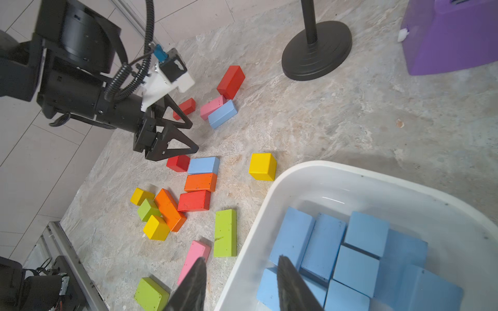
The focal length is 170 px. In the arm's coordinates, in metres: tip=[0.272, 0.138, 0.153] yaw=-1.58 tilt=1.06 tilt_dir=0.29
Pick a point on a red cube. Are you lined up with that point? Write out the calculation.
Red cube: pixel (232, 80)
Spot straight below the gripper: (298, 269)
Error right in the picture ≈ -0.082 m
Error up in the picture ≈ 0.326 m
Picture right, in the arm's axes = (cos(yaw), sin(yaw)) = (cos(-1.58), sin(-1.58)) = (-0.009, -1.000)
Picture up, in the arm's axes = (-sin(yaw), cos(yaw)) = (1.000, -0.009)
Move = error right * picture right + error up * picture up = -0.082 * (-0.009, -1.000) + 0.326 * (1.000, -0.009) = (0.327, 0.079) m
Target = tip + move = (0.272, 0.138) + (0.327, 0.079) = (0.599, 0.217) m
Length of the move = sqrt(0.327^2 + 0.079^2) = 0.336 m
Lined up (within 0.02 m)? 0.336 >= 0.02, so no
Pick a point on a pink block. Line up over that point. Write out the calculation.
Pink block: pixel (216, 103)
Spot straight below the gripper: (298, 269)
Error right in the picture ≈ -0.128 m
Error up in the picture ≈ 0.298 m
Picture right, in the arm's axes = (cos(yaw), sin(yaw)) = (cos(-1.58), sin(-1.58)) = (-0.009, -1.000)
Picture up, in the arm's axes = (-sin(yaw), cos(yaw)) = (1.000, -0.009)
Move = error right * picture right + error up * picture up = -0.128 * (-0.009, -1.000) + 0.298 * (1.000, -0.009) = (0.299, 0.125) m
Target = tip + move = (0.272, 0.138) + (0.299, 0.125) = (0.571, 0.263) m
Length of the move = sqrt(0.299^2 + 0.125^2) = 0.324 m
Lined up before the move (within 0.02 m)? 0.324 >= 0.02, so no
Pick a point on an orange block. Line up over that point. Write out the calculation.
Orange block: pixel (175, 218)
Spot straight below the gripper: (298, 269)
Error right in the picture ≈ -0.202 m
Error up in the picture ≈ 0.073 m
Picture right, in the arm's axes = (cos(yaw), sin(yaw)) = (cos(-1.58), sin(-1.58)) = (-0.009, -1.000)
Picture up, in the arm's axes = (-sin(yaw), cos(yaw)) = (1.000, -0.009)
Move = error right * picture right + error up * picture up = -0.202 * (-0.009, -1.000) + 0.073 * (1.000, -0.009) = (0.075, 0.201) m
Target = tip + move = (0.272, 0.138) + (0.075, 0.201) = (0.347, 0.339) m
Length of the move = sqrt(0.075^2 + 0.201^2) = 0.215 m
Lined up before the move (within 0.02 m)? 0.215 >= 0.02, so no
